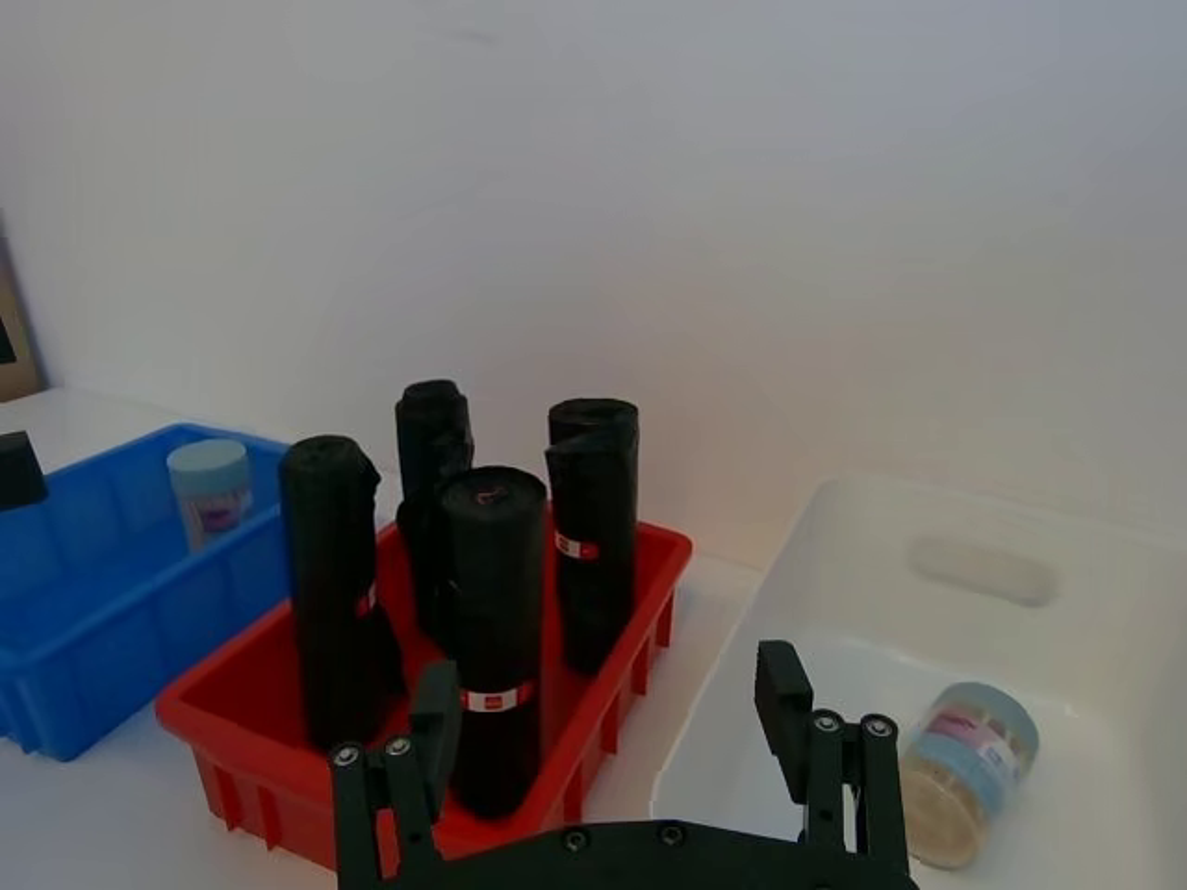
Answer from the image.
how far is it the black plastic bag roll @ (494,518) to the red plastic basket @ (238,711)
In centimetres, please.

~17.2 cm.

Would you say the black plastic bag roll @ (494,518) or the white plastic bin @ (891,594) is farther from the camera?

The white plastic bin.

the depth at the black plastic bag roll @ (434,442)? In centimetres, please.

~39.3 cm.

